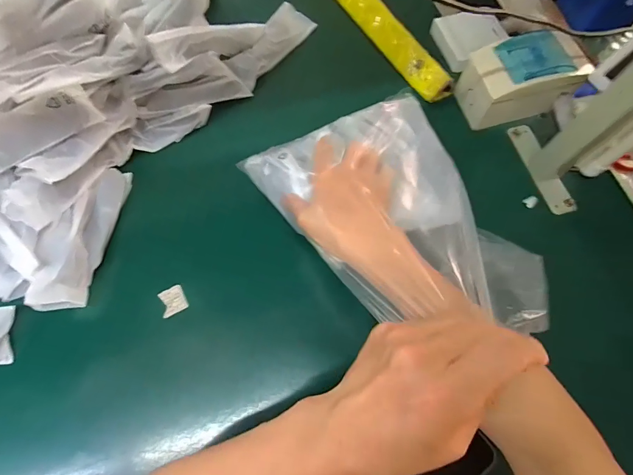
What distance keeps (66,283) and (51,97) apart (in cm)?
19.4

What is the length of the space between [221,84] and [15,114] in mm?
226

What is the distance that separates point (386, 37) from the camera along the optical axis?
0.514 m

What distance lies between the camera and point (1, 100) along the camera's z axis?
0.370m

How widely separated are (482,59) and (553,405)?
38.4 centimetres

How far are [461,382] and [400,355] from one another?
31mm

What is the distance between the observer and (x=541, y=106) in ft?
1.559

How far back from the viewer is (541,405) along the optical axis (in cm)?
24.7

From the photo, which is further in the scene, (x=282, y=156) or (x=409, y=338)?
(x=282, y=156)

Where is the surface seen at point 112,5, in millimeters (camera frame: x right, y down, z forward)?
(-255, -290, 439)

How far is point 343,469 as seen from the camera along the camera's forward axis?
18.0cm

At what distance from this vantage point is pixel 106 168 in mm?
429

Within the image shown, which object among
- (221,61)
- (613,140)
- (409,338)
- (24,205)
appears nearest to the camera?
(409,338)

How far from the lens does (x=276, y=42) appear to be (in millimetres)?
502

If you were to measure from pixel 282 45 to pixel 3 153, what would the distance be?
365 millimetres

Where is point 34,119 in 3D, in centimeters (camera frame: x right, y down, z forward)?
(-29.8, -12.5, 37.1)

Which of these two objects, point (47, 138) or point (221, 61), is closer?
point (47, 138)

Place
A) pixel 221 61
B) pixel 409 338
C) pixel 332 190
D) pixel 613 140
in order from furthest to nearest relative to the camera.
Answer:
pixel 221 61 > pixel 613 140 > pixel 332 190 > pixel 409 338

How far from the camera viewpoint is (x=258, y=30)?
0.492 m

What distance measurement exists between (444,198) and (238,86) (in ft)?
1.024

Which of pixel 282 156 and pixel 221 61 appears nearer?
pixel 282 156

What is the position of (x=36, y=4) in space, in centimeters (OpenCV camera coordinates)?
(-31.4, -26.0, 39.3)

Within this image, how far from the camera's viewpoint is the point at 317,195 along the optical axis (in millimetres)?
316
